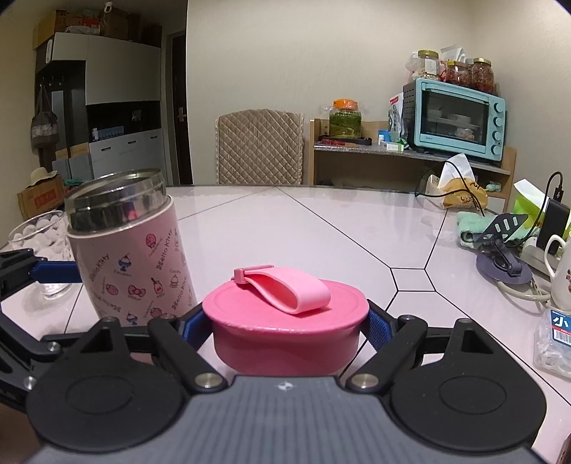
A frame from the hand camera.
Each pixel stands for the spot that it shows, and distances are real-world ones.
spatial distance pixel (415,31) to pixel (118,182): 55.6 inches
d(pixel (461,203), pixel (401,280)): 12.1 inches
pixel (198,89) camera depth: 47.5 inches
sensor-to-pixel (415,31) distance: 34.3 inches
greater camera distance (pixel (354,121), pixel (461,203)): pixel (354,121)
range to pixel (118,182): 5.6 inches
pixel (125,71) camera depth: 72.1 inches
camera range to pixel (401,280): 10.2 inches
